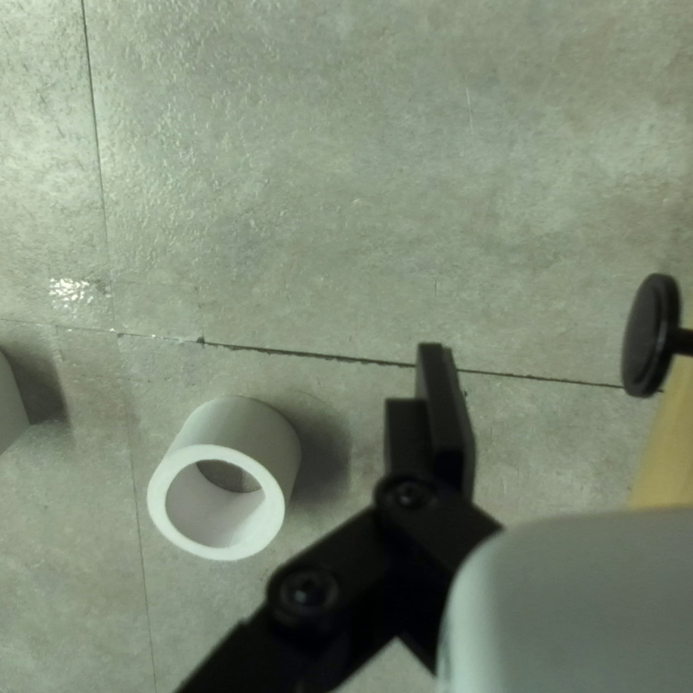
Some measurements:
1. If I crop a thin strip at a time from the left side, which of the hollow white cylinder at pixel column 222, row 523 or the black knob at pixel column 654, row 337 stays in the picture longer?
the black knob
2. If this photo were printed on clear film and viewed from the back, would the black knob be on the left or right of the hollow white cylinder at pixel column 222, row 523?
left
